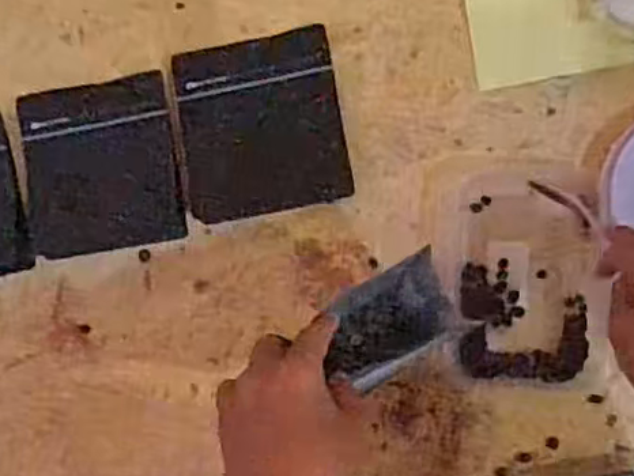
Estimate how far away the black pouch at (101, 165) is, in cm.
70.9
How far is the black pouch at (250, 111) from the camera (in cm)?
68.1
